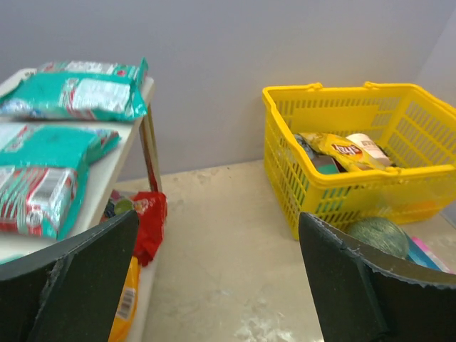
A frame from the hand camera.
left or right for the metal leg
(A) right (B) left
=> B
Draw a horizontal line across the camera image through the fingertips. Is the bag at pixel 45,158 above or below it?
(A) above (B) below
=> A
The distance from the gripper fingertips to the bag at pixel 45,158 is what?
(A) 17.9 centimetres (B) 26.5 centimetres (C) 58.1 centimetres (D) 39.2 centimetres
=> A
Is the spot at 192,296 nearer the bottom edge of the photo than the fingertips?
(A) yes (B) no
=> A
